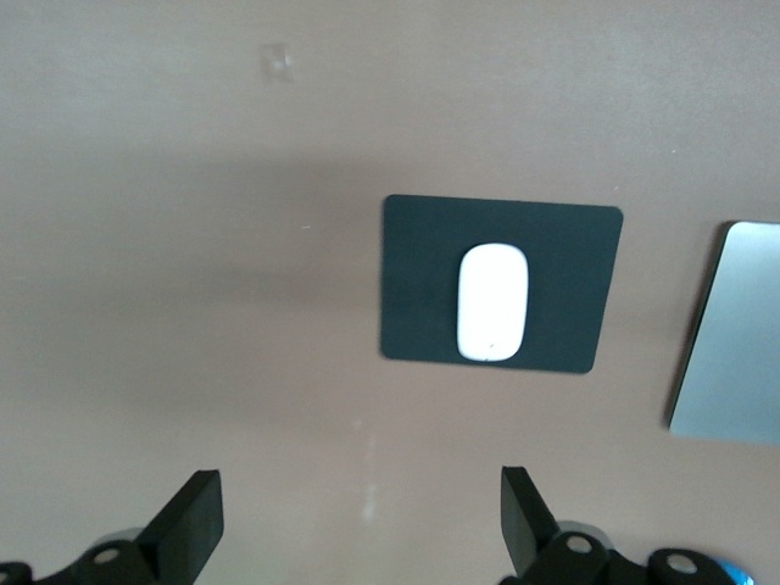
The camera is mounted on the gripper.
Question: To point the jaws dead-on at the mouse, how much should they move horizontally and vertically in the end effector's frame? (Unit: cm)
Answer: right 9.9cm; up 6.5cm

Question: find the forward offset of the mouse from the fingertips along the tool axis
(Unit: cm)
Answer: ~26.5cm

